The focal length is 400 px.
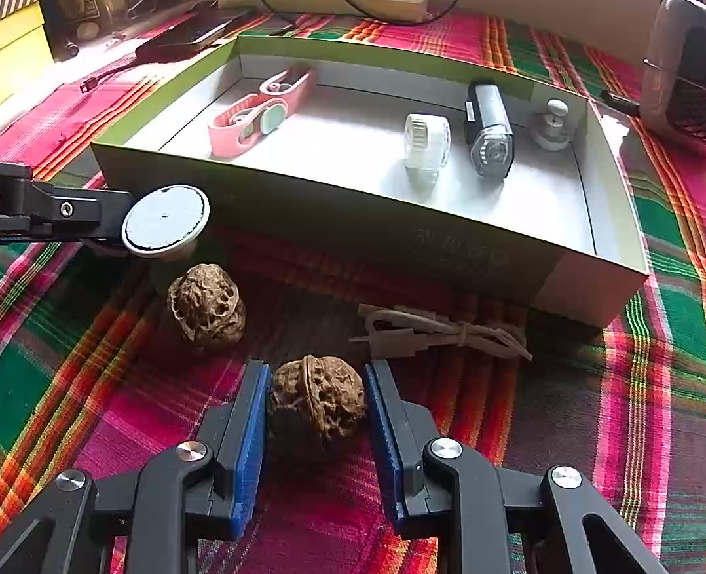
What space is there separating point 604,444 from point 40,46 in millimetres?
612

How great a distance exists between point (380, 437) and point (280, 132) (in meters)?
0.179

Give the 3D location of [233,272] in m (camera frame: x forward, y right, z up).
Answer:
(0.155, -0.047, 0.006)

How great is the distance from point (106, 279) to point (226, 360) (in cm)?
7.1

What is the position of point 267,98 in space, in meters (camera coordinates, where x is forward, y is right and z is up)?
(0.209, -0.047, 0.108)

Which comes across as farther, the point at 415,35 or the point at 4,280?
the point at 415,35

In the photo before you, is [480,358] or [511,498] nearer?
[511,498]

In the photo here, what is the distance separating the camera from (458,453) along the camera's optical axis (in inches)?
3.09

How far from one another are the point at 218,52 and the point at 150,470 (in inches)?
9.80

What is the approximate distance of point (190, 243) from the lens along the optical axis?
0.411 feet

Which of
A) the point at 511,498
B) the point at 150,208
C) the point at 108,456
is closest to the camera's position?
the point at 511,498

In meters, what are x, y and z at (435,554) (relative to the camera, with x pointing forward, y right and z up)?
(0.097, 0.026, -0.077)

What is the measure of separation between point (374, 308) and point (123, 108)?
25.4 centimetres

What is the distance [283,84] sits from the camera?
0.225 m

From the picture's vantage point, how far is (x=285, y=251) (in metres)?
0.161

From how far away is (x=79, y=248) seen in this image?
16.1 centimetres

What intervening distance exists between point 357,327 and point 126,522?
9.9 cm

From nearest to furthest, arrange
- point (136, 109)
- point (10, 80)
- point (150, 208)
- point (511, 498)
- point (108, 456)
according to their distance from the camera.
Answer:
point (511, 498) → point (108, 456) → point (150, 208) → point (136, 109) → point (10, 80)

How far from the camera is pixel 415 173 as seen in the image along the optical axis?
0.636ft

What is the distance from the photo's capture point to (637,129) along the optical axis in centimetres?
26.2

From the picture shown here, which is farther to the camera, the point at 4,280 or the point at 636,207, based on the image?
the point at 636,207

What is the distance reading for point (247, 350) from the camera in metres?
0.135

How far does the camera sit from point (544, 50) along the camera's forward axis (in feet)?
1.177
